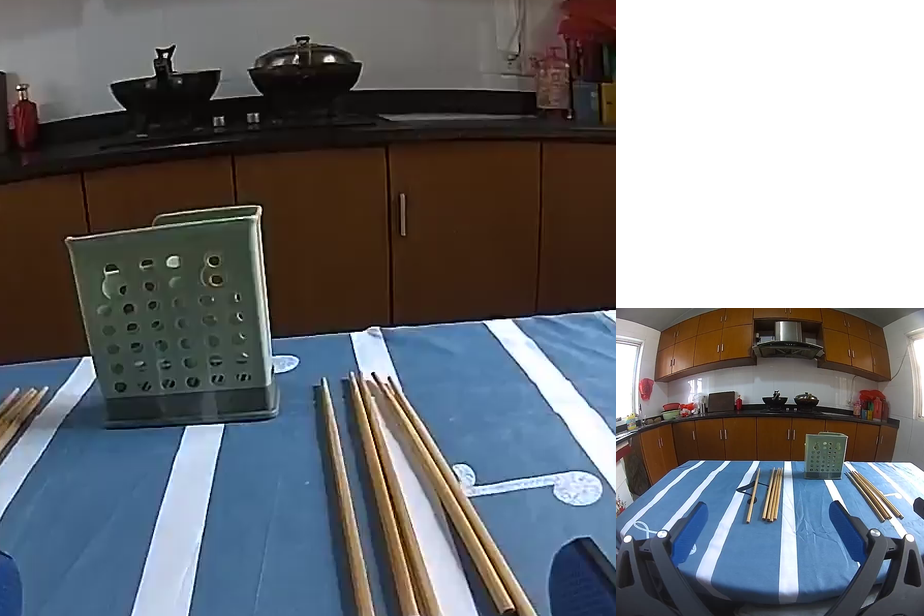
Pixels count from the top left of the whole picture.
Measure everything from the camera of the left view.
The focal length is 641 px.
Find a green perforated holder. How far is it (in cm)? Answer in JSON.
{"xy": [176, 320], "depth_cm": 42.7}
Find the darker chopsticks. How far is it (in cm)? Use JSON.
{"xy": [397, 508], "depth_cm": 33.7}
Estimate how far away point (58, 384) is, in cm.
55.6
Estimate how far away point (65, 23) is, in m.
1.804
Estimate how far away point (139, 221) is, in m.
1.529
